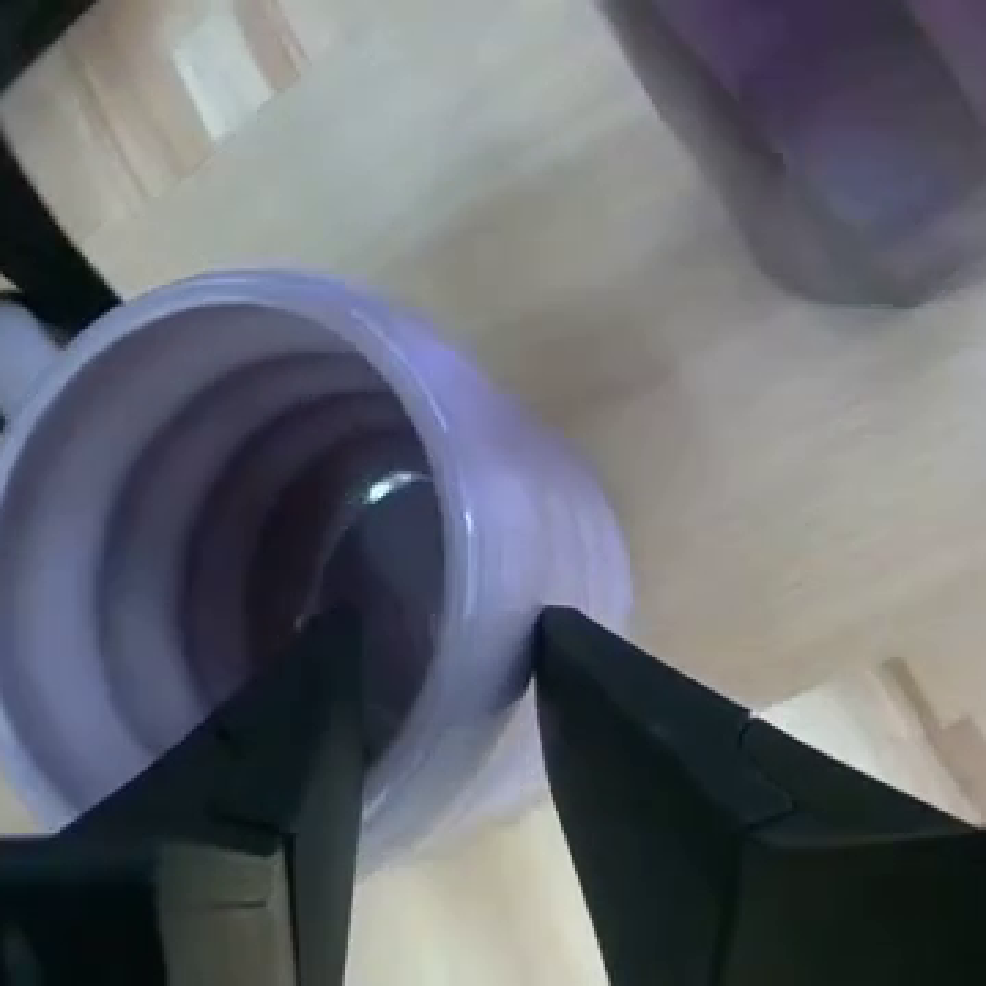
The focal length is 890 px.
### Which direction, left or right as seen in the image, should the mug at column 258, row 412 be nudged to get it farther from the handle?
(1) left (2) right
2

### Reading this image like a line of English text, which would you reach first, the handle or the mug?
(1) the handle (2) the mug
1

